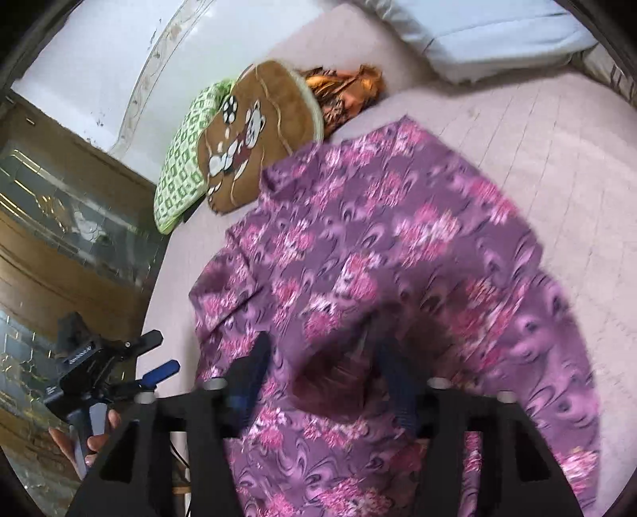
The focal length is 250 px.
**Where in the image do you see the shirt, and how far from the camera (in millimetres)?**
(398,247), 210mm

